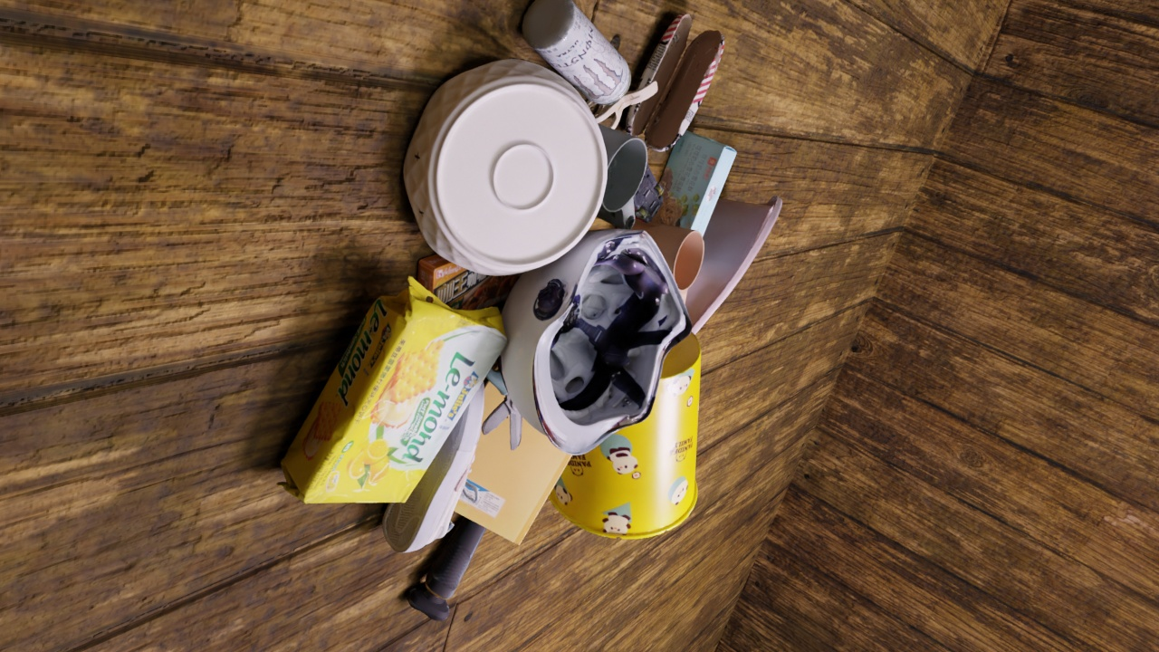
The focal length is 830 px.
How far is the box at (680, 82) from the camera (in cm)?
101.7
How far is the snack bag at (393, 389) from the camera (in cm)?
82.6
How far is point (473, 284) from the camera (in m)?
0.89
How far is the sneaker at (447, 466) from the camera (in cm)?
96.4
